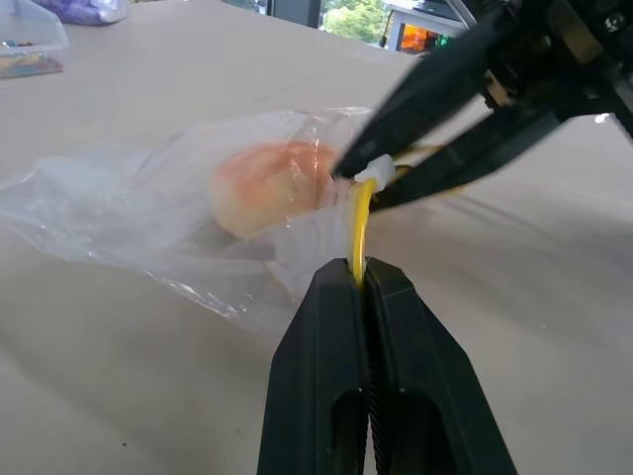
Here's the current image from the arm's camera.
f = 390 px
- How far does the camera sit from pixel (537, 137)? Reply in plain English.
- The photo places pixel (537, 137) at a depth of 5.1 inches.
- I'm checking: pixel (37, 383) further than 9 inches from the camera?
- No.
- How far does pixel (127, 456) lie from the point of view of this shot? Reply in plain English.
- From the viewpoint of this photo, pixel (127, 456) is 4.7 inches away.
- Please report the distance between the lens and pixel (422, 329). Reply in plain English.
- The camera depth at pixel (422, 329) is 2.7 inches.
